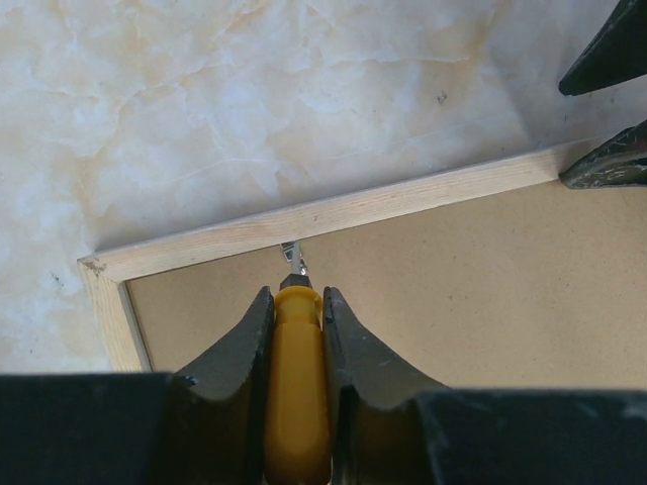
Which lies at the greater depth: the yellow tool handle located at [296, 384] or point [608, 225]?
point [608, 225]
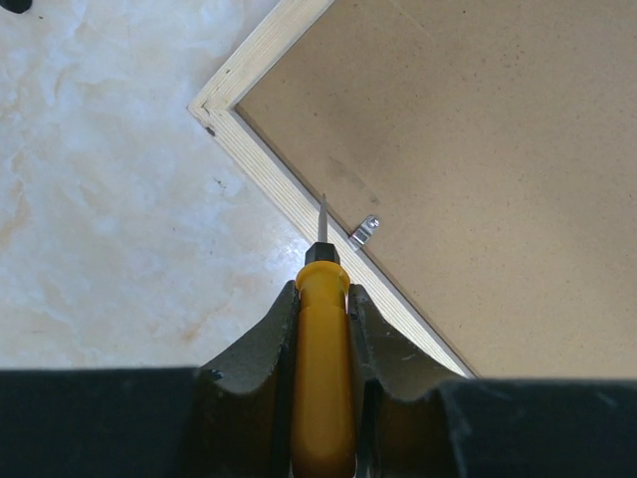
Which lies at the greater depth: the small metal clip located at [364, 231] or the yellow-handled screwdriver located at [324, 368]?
the small metal clip
